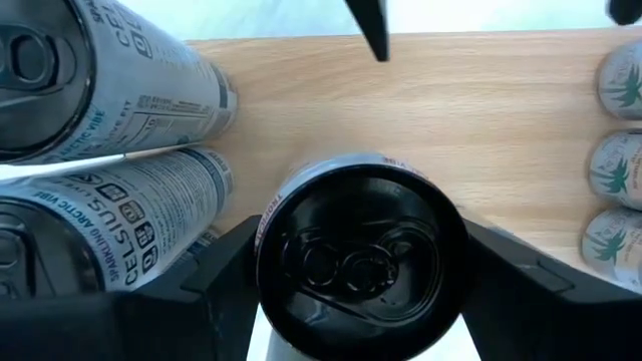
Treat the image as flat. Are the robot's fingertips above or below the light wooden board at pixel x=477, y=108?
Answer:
The robot's fingertips appear below the light wooden board at pixel x=477, y=108 in the image.
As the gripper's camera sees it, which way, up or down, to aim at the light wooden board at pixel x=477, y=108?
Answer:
Head up to aim at the light wooden board at pixel x=477, y=108.
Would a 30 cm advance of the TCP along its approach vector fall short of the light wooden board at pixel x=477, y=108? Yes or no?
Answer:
No.
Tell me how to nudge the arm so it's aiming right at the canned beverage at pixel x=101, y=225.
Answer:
Jog 7.1 cm left and 1.3 cm up.
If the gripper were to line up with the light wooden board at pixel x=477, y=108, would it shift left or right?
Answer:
The light wooden board at pixel x=477, y=108? right.
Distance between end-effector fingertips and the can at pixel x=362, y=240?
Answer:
Approximately 2.6 cm.
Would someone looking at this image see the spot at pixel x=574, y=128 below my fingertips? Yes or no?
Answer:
No.
